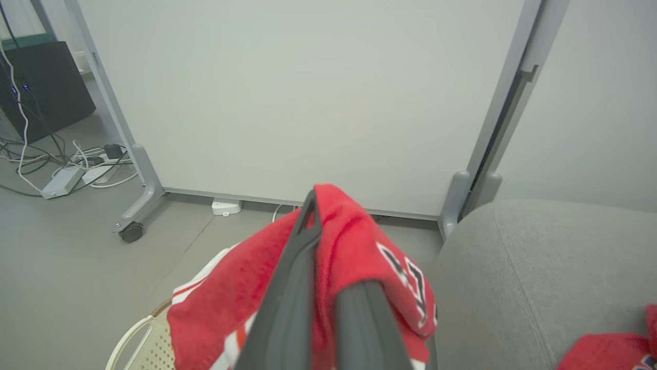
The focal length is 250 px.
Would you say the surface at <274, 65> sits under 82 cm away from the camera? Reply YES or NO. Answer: YES
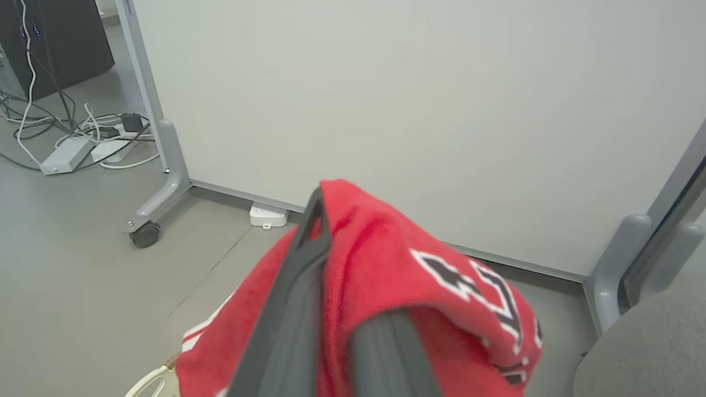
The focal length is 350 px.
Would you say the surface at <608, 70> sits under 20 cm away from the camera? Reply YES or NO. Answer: NO
